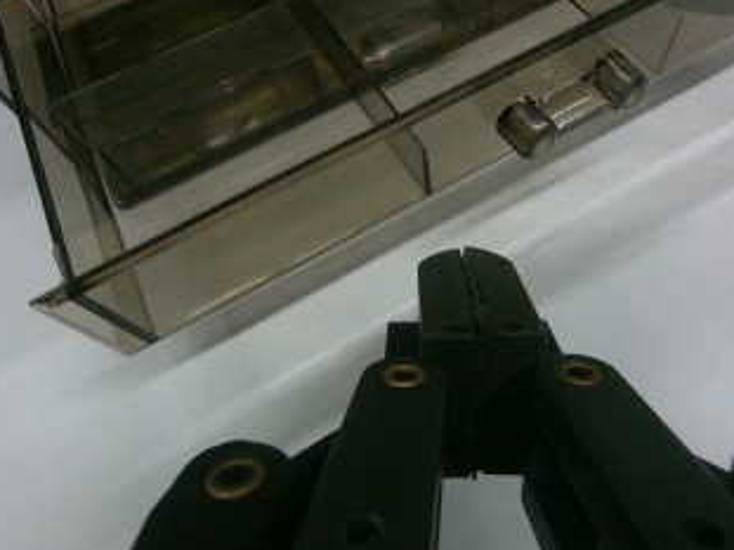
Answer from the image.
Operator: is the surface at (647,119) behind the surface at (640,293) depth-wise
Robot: Yes.
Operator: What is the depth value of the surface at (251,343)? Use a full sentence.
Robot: Measured from the camera, the surface at (251,343) is 6.0 inches away.
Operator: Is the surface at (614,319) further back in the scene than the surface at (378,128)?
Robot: Yes.
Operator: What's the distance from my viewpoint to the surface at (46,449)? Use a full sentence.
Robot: Looking through the camera, the surface at (46,449) is about 5.9 inches away.
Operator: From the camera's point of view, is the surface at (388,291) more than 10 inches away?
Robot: No.
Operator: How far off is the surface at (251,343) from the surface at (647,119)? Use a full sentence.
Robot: The segment joining the surface at (647,119) and the surface at (251,343) has a length of 5.7 inches.
